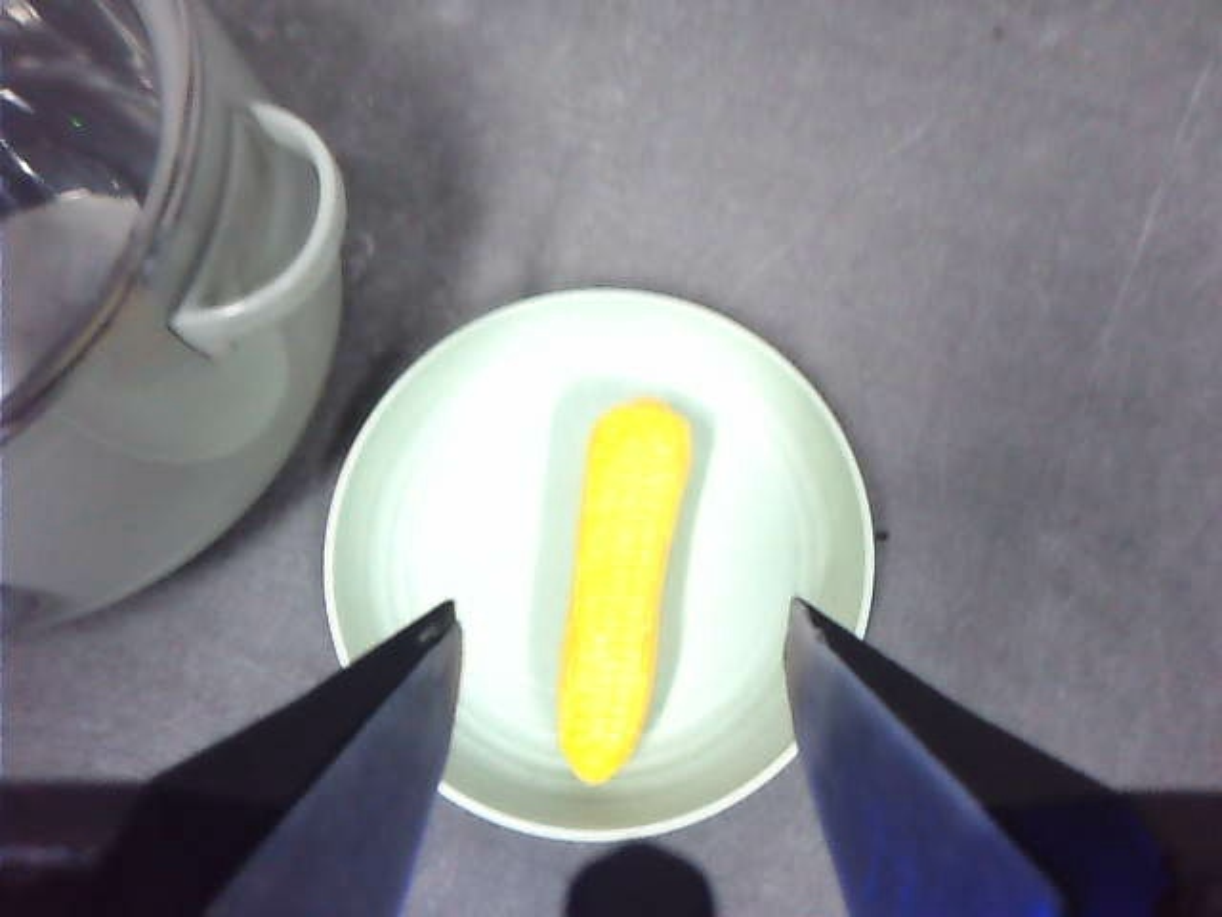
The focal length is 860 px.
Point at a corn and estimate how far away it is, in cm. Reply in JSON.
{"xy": [621, 574], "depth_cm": 29.9}
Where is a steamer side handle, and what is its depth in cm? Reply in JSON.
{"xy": [331, 207], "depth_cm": 24.5}
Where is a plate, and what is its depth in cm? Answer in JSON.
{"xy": [421, 516], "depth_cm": 33.9}
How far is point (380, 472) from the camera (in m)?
0.332
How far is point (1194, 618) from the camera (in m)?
0.332
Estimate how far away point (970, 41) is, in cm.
40.7
